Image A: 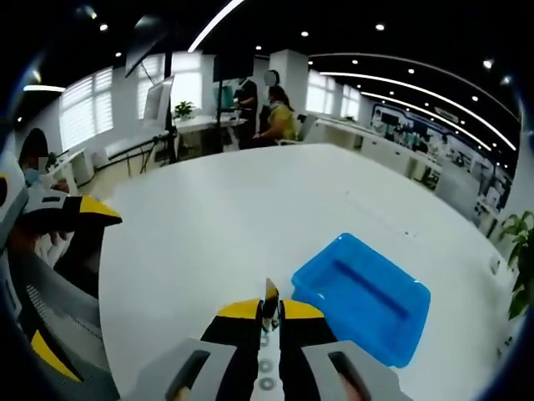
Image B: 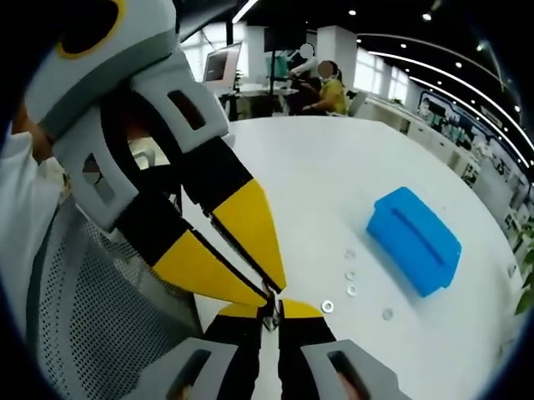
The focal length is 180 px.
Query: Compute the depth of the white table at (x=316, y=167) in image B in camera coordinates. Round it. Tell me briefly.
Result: Approximately 0.38 m.
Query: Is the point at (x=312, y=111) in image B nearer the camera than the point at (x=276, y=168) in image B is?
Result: No.
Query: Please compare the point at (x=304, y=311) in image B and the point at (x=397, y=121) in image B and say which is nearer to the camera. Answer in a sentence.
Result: I'd say the point at (x=304, y=311) in image B.
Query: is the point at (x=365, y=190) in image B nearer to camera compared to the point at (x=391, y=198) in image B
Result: No.
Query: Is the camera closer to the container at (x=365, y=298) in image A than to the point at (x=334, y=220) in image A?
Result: Yes.
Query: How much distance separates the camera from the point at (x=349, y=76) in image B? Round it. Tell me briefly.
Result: Depth: 2.83 m.
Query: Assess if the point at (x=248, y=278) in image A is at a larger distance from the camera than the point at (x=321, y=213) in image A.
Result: No.
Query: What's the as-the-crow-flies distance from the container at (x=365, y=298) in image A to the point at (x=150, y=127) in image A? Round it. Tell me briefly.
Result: Best guess: 0.93 m.
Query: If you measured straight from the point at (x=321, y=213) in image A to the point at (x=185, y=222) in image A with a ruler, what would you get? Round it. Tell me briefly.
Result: About 0.28 m apart.
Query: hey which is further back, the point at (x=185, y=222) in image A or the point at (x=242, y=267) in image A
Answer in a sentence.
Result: The point at (x=185, y=222) in image A is further away.
